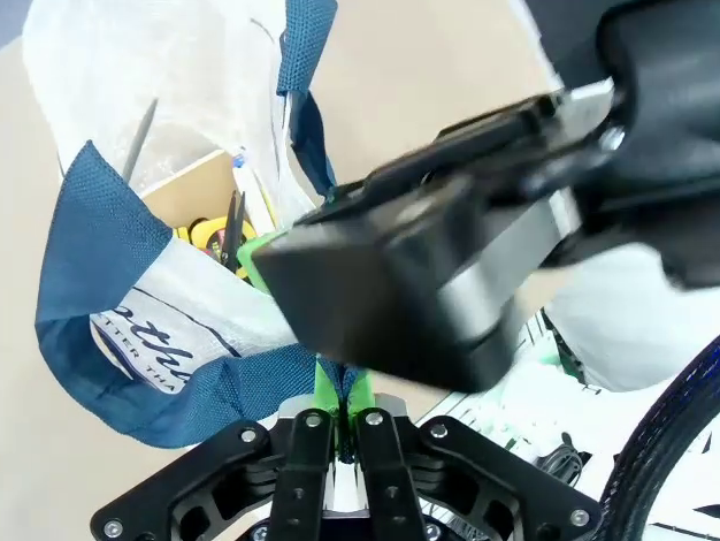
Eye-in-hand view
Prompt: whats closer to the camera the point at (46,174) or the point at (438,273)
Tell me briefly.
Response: That would be the point at (438,273).

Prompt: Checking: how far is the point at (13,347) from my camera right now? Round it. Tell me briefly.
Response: Its depth is about 29 cm.

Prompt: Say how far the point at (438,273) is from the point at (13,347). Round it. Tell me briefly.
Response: They're about 41 cm apart.

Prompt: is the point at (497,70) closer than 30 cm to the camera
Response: No

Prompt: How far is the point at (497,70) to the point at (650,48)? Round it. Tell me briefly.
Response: I get 60 cm.

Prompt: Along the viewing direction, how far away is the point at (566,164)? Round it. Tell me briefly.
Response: Roughly 6 cm.

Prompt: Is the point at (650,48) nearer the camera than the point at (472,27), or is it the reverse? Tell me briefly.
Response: It's the point at (650,48).

